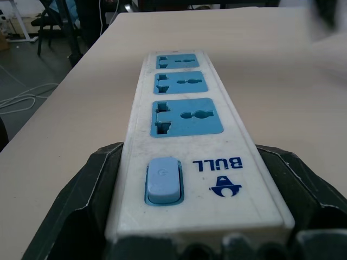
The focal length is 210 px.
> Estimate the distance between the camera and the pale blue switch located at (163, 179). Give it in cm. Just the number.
6.7
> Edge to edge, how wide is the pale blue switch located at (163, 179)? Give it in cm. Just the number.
1.1
